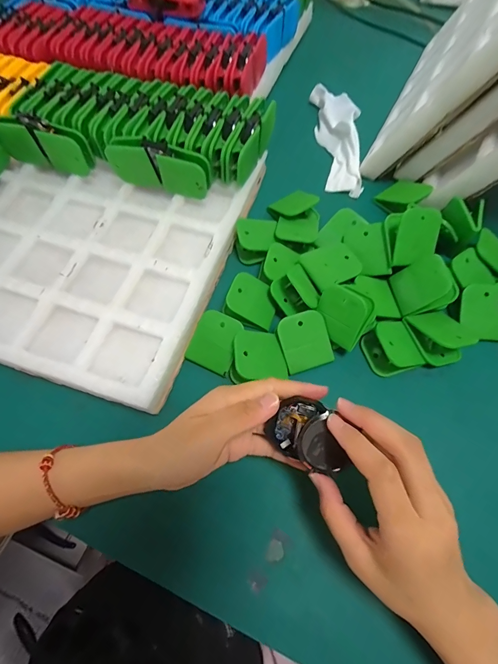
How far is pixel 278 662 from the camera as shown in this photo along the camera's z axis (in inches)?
13.20

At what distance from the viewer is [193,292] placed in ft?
1.082

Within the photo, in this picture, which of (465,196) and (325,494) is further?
(465,196)

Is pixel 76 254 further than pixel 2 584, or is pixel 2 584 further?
pixel 2 584

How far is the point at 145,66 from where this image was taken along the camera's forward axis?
0.429 meters

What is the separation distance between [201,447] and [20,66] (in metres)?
0.533

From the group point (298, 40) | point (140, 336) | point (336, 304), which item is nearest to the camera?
point (336, 304)

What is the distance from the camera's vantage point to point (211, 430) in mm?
214

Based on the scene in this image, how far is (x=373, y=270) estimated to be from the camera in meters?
0.346

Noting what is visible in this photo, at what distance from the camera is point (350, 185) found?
0.421 meters

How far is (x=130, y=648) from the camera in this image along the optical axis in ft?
1.012

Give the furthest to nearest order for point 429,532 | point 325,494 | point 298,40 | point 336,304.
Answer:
point 298,40 → point 336,304 → point 325,494 → point 429,532

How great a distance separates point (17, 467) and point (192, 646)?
26.9cm

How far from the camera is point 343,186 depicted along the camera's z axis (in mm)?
423

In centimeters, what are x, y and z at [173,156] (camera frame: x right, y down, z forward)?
(-8.1, -19.0, 35.1)

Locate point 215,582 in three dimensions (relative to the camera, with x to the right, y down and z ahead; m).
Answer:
(-0.026, 0.193, 0.251)

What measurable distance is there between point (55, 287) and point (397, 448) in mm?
337

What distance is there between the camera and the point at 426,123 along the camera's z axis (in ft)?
1.149

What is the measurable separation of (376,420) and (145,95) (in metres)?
0.438

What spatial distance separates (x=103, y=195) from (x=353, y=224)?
0.979 feet

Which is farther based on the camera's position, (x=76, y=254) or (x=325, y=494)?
(x=76, y=254)

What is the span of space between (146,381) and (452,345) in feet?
0.924

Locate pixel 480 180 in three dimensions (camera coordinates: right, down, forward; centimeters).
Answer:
(24.2, -15.9, 34.0)
